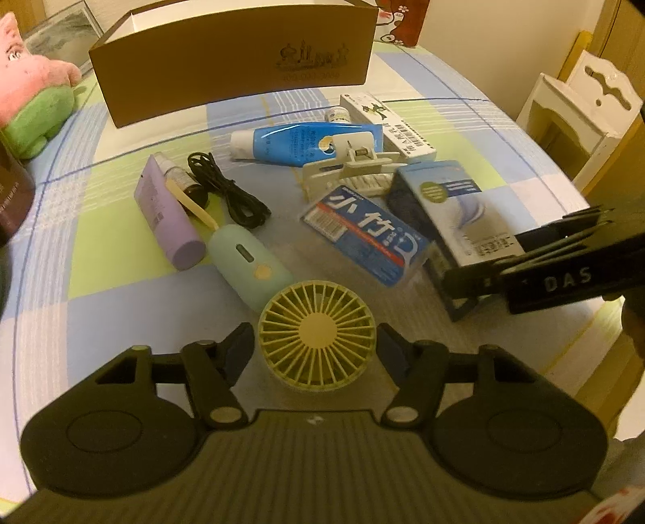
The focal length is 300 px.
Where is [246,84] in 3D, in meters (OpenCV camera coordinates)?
(-0.084, -0.210, 0.318)

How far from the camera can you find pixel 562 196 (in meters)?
0.283

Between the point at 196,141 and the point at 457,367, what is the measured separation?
1.008ft

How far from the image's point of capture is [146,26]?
348mm

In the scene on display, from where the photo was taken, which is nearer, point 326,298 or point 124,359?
point 124,359

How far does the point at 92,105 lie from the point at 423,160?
485mm

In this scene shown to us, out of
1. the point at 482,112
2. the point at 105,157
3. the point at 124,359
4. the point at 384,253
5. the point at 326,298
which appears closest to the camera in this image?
the point at 124,359

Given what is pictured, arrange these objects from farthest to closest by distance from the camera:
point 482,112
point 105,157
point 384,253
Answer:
point 482,112
point 105,157
point 384,253

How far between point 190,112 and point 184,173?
0.139 meters

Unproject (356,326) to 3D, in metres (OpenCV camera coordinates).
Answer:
(0.022, 0.038, 0.156)

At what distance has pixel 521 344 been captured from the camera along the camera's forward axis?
18.5 cm

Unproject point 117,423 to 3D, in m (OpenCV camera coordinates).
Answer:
(-0.044, 0.037, 0.049)

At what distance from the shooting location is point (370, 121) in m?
0.280

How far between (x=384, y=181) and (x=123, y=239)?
223 millimetres

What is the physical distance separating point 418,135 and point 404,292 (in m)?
0.164

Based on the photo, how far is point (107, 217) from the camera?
227 mm

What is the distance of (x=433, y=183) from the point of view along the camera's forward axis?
0.671ft

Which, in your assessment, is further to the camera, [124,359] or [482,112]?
[482,112]

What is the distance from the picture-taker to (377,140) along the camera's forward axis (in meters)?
0.260

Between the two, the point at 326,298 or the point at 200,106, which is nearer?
the point at 326,298

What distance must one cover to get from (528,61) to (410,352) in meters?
1.434

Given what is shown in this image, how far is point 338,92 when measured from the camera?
35.1 centimetres

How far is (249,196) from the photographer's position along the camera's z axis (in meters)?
0.231
